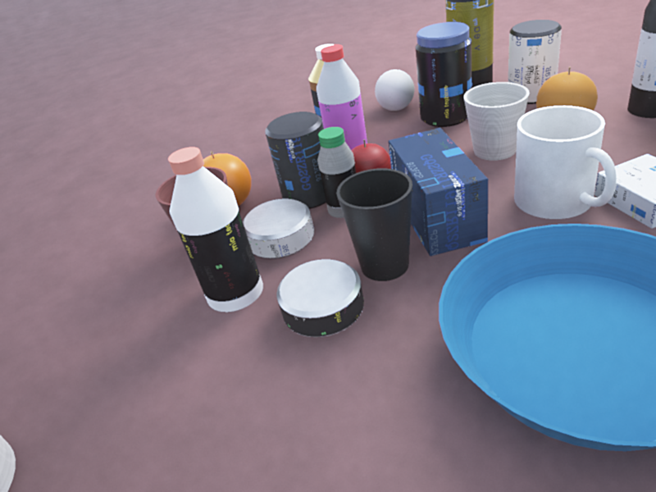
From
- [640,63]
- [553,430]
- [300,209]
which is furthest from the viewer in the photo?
[640,63]

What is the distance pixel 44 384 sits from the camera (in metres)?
0.53

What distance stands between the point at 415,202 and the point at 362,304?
0.454 feet

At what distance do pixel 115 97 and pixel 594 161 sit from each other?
3.534ft

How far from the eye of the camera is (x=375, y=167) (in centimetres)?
67.7

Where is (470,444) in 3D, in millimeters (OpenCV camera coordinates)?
(108, 150, 398)

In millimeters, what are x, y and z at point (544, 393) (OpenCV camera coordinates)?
(172, 117, 417)

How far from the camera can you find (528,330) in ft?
1.54

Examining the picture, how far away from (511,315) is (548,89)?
394mm

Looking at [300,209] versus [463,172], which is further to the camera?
[300,209]

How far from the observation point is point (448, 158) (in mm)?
581

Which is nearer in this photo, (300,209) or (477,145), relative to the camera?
(300,209)

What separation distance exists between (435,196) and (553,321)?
0.534 feet

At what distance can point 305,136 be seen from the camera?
25.17 inches

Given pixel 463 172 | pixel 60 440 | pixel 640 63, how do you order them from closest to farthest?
pixel 60 440
pixel 463 172
pixel 640 63

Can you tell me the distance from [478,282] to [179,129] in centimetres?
71.5

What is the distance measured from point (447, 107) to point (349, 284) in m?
0.41

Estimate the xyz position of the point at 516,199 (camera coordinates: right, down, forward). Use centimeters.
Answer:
(22.5, -5.5, 62.8)

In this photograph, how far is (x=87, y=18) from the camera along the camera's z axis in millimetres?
2169

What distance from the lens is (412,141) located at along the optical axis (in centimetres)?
62.9

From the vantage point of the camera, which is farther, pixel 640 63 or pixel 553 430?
pixel 640 63

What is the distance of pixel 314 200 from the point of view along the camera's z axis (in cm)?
69.1

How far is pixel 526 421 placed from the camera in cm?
37.7
